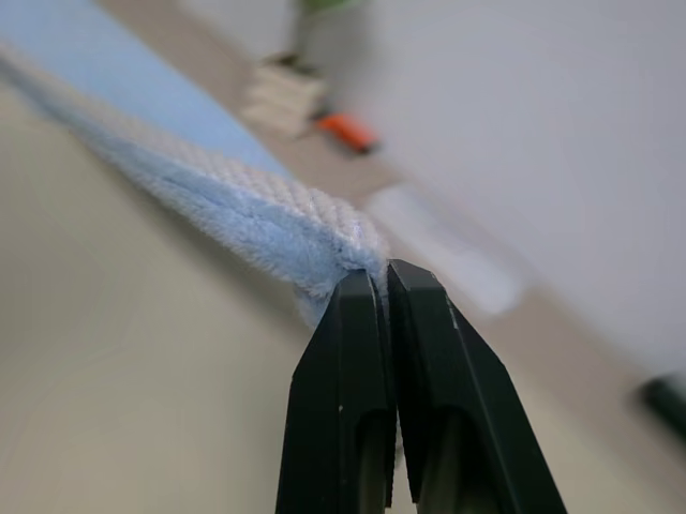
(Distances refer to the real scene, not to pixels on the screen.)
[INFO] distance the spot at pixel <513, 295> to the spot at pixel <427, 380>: 42.5 centimetres.
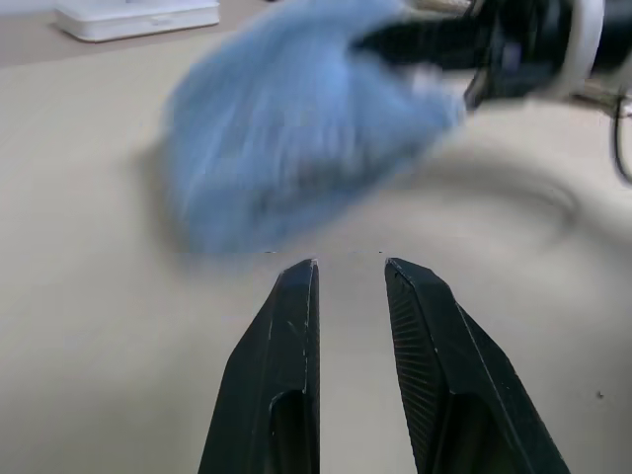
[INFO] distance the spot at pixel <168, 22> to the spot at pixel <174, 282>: 44.2 centimetres.
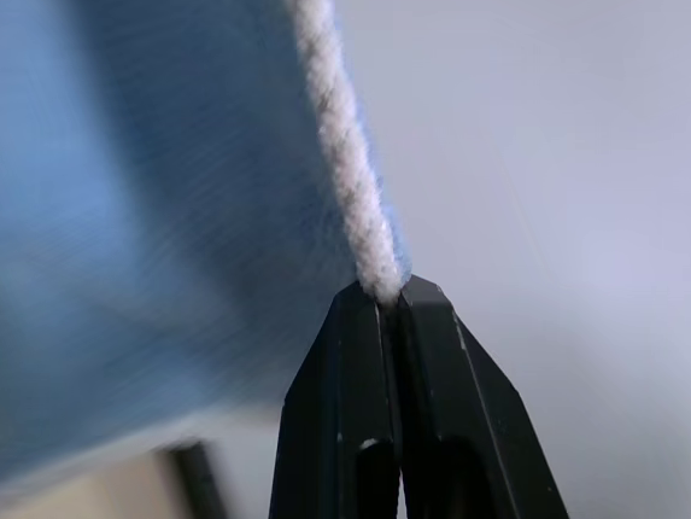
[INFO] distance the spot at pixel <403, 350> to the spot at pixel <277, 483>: 2.7 centimetres.
